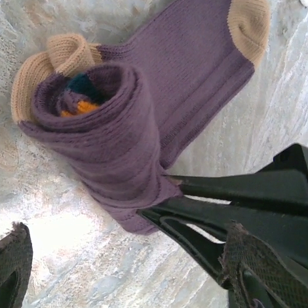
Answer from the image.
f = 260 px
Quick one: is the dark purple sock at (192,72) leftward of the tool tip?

No

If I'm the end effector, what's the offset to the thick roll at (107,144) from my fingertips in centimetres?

left by 0.8; up by 3.2; forward by 1.6

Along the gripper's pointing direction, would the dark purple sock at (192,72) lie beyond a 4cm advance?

Yes

